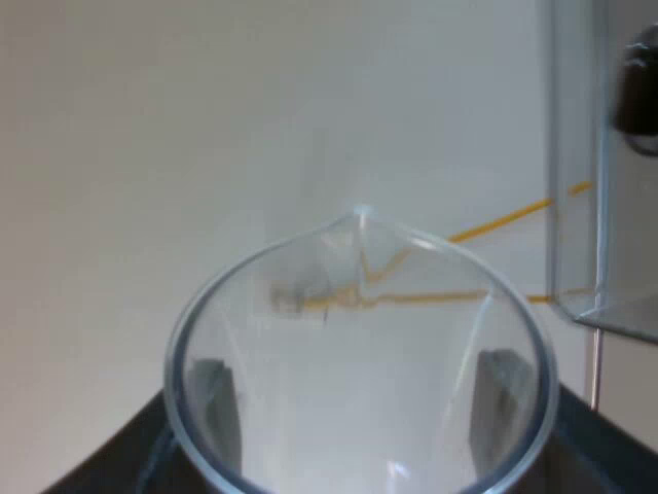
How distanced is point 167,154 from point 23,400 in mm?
380

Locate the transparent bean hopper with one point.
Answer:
[577,153]

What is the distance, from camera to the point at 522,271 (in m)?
0.95

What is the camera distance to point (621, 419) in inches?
36.10

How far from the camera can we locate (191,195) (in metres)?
0.87

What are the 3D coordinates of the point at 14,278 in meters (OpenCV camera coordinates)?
(-0.425, 0.021, 0.830)

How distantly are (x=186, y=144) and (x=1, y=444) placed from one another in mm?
468

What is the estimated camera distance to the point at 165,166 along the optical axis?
0.86 m

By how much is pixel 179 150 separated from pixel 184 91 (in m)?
0.08

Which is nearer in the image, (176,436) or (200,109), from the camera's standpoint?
(176,436)

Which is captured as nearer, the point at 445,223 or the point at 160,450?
the point at 160,450

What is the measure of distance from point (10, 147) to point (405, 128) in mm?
541

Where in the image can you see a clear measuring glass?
(360,359)

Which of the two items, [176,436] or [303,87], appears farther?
[303,87]

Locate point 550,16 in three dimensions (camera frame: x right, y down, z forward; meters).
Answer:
(0.323, -0.372, 0.952)

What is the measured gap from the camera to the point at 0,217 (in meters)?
0.82

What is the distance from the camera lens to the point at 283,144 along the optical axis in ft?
2.94

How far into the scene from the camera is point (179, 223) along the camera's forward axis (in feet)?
2.85

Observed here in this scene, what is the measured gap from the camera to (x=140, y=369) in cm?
85.9
